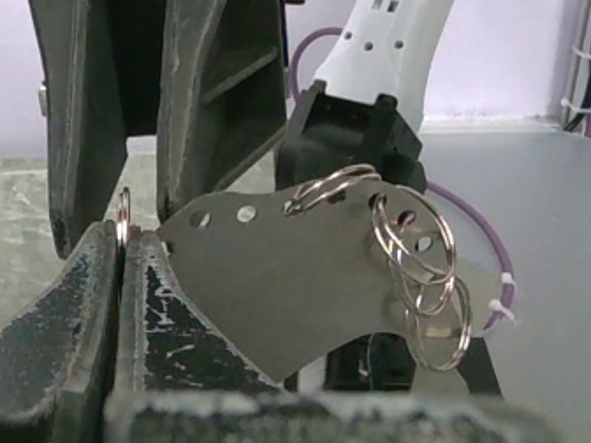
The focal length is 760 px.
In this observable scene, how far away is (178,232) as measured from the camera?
14.9 centimetres

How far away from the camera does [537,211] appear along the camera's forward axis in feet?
2.192

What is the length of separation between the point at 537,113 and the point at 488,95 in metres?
0.053

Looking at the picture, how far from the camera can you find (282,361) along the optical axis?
15.2 cm

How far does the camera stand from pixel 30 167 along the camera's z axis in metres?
0.729

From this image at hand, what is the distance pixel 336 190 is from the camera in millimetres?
158

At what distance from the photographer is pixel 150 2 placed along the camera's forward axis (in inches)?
8.19

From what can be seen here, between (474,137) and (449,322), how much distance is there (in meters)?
0.637

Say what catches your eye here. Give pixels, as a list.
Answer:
- small split ring [122, 217]
- keyring [386, 232]

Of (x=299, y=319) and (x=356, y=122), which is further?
(x=356, y=122)

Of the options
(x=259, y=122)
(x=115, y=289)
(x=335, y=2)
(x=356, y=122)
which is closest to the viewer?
(x=115, y=289)

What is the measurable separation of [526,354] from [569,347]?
28 millimetres

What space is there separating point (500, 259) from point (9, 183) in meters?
0.439

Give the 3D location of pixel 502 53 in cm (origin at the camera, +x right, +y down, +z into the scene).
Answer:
(20.1, -16.8, 78.6)

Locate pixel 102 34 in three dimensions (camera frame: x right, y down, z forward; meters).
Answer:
(-0.049, -0.048, 0.187)

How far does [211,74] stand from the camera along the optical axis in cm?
17.5

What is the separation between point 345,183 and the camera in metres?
0.159

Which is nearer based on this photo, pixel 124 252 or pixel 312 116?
pixel 124 252
